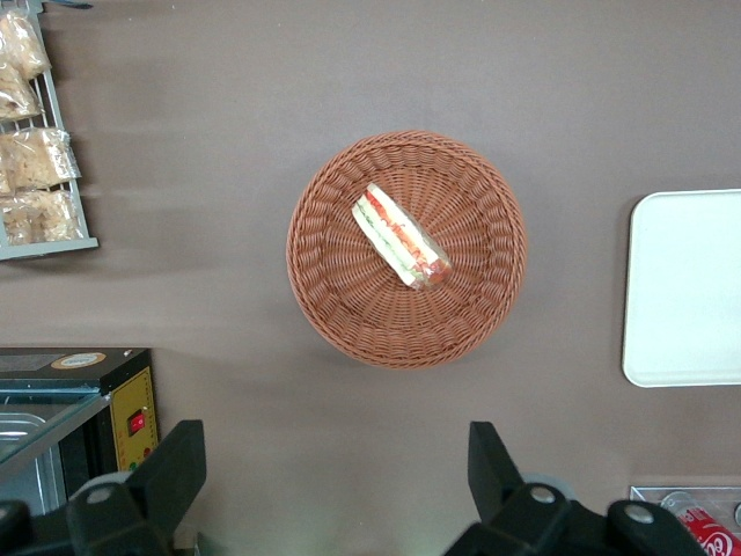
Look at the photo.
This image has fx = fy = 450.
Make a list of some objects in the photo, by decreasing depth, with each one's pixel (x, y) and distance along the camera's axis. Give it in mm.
red soda can: [701, 512]; 629 mm
white tray: [683, 314]; 607 mm
brown wicker basket: [338, 282]; 605 mm
gray metal rack: [43, 85]; 576 mm
bagged bread: [53, 213]; 575 mm
bagged bread: [43, 158]; 561 mm
bagged bread: [6, 188]; 557 mm
bagged bread: [17, 217]; 556 mm
wrapped sandwich: [400, 240]; 498 mm
black toaster oven: [70, 417]; 480 mm

